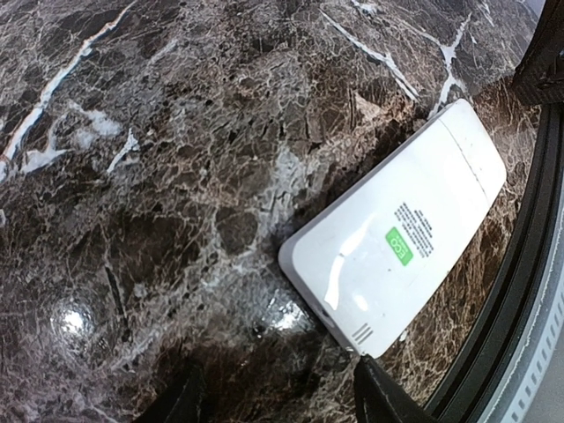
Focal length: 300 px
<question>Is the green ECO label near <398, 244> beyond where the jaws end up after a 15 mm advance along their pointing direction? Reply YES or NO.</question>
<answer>YES</answer>
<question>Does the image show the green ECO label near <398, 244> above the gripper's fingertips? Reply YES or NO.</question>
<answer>YES</answer>
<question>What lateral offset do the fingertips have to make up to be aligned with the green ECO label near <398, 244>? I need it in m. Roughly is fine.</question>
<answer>0.04 m to the right</answer>
